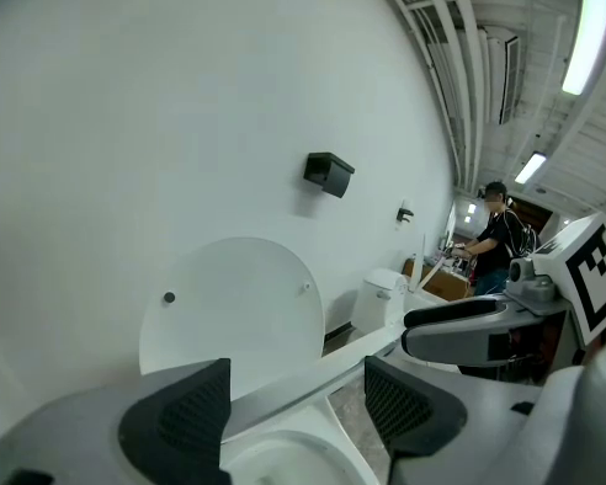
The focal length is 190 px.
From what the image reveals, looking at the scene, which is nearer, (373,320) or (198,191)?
(198,191)

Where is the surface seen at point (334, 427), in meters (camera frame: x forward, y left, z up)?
(0.308, -0.079, -0.433)

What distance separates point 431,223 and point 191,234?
3.315 meters

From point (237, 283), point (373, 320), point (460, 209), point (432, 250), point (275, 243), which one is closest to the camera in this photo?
point (237, 283)

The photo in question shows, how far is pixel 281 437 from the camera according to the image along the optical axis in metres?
0.265

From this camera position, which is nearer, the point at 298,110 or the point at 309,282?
the point at 309,282

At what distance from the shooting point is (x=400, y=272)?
7.118 feet

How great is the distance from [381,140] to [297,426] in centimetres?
131.8

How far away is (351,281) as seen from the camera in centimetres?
123.1

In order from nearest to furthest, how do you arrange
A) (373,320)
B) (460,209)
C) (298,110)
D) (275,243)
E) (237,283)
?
1. (237,283)
2. (275,243)
3. (298,110)
4. (373,320)
5. (460,209)

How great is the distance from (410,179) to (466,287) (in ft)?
4.659

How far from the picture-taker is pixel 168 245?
42.8 cm

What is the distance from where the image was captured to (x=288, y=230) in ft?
2.359

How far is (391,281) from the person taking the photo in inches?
38.00

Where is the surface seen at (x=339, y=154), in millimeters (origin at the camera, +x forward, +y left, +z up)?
(792, -159, 391)

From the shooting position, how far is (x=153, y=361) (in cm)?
19.1

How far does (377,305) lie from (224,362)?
1012mm

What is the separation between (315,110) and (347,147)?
245 mm

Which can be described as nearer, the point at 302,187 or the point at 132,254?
the point at 132,254

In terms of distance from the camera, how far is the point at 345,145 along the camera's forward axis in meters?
0.803

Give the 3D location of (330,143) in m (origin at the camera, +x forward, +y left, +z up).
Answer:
(0.739, -0.115, 0.414)

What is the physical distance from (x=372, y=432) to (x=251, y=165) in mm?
1242

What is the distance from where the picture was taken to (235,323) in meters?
0.287
